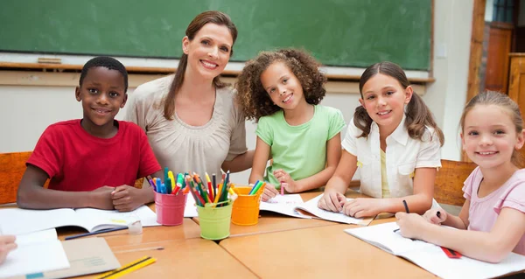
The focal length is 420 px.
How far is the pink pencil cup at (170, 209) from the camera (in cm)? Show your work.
Opposite edges: (171, 194), (171, 226)
Actual size ≈ 8.9 cm
Size in pixels = 226 − 194 = 32 px
Distance = focal length × actual size / size in pixels = 420 × 8.9 / 32 = 116.8 cm
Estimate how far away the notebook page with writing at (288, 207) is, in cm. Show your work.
Opposite edges: (259, 209), (311, 216)
Actual size ≈ 17.6 cm
Size in pixels = √((311 − 259)² + (216 − 209)²) = 52 px
Distance = focal length × actual size / size in pixels = 420 × 17.6 / 52 = 142.2 cm
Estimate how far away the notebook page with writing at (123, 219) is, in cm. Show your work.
Opposite edges: (78, 219), (156, 216)
Actual size ≈ 22.3 cm
Size in pixels = √((156 − 78)² + (219 − 216)²) = 78 px
Distance = focal length × actual size / size in pixels = 420 × 22.3 / 78 = 120.1 cm
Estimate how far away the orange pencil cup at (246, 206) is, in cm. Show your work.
Opposite edges: (246, 186), (246, 226)
Actual size ≈ 11.4 cm
Size in pixels = 226 − 186 = 40 px
Distance = focal length × actual size / size in pixels = 420 × 11.4 / 40 = 119.7 cm
